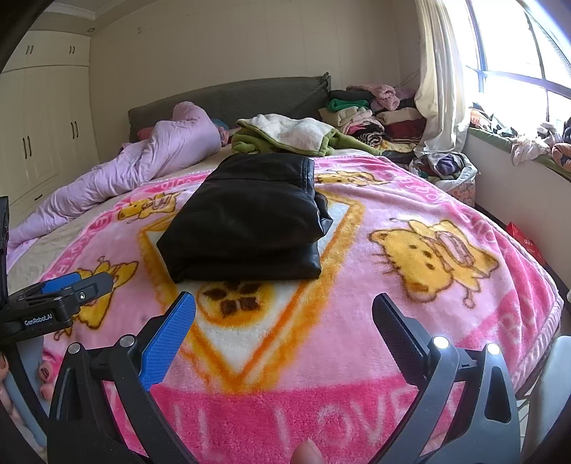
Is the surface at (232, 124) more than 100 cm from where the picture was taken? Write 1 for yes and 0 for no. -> 1
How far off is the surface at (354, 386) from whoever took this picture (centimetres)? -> 14.6 cm
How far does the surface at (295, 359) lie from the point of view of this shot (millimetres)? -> 174 mm
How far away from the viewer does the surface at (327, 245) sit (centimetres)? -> 32.2 cm
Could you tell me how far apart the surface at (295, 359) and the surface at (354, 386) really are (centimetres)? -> 5.9 cm
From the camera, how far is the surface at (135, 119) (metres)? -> 1.737 m
